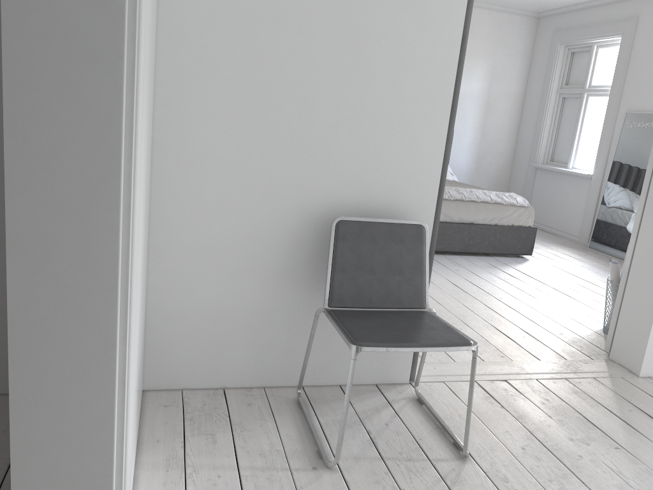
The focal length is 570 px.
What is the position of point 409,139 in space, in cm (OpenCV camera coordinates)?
(35, -43, 237)

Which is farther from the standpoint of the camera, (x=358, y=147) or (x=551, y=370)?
(x=551, y=370)

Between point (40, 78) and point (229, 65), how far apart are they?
1124mm

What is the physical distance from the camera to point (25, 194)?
110 cm

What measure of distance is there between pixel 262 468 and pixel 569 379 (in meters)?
1.76

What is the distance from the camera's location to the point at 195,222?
2225mm

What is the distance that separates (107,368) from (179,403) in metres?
1.11

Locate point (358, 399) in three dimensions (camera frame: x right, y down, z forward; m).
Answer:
(0.14, 0.68, 2.46)

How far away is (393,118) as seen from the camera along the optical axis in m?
2.33

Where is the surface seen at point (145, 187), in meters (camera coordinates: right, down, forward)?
(-0.56, -0.17, 1.74)

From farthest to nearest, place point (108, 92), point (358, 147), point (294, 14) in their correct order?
point (358, 147) → point (294, 14) → point (108, 92)

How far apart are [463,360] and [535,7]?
5.99 metres

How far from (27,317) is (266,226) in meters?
1.22

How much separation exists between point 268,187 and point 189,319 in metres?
0.63

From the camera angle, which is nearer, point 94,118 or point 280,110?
point 94,118

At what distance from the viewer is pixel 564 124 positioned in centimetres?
733

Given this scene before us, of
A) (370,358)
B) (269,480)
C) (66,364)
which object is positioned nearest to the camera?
(66,364)

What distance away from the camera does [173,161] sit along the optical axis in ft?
7.04

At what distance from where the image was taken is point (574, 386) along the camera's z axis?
9.27 ft

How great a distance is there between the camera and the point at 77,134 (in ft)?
3.61

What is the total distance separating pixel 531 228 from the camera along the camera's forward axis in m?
5.51

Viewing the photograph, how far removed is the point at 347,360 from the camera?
2.55m

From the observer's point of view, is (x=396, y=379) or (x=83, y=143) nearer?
(x=83, y=143)
